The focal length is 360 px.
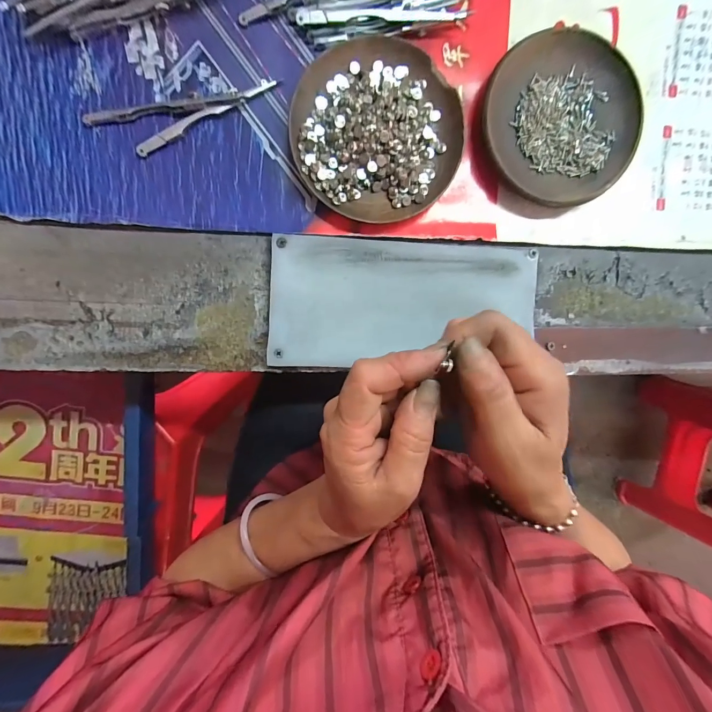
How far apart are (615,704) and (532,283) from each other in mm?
240

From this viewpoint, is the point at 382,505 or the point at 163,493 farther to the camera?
the point at 163,493

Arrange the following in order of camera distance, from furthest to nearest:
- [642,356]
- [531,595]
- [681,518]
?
[681,518], [642,356], [531,595]

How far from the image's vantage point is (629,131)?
256 mm

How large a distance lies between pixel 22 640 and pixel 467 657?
2.004ft

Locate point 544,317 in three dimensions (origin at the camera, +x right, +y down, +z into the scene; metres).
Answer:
(0.149, -0.030, 0.282)

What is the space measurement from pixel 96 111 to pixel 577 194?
340mm

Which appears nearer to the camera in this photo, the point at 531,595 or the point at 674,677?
the point at 674,677

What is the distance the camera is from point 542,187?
25.9 cm

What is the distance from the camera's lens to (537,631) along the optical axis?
194 millimetres

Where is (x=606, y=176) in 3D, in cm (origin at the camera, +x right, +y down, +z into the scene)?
(18.2, -13.1, 26.0)

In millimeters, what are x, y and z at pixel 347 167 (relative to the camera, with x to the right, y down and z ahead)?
(-6, -127, 241)

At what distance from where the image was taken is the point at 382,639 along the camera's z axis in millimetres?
191

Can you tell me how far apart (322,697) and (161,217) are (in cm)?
29.6

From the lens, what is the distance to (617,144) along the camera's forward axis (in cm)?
25.9

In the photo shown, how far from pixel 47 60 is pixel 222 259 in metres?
0.164

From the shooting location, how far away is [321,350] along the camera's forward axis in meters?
0.259

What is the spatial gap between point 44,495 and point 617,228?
0.659 m

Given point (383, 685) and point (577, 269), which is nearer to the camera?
point (383, 685)

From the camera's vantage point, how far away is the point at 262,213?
0.254m

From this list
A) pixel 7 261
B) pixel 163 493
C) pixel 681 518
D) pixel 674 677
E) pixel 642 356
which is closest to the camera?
pixel 674 677

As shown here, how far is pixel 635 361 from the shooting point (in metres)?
0.288

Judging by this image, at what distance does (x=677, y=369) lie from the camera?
29.3cm
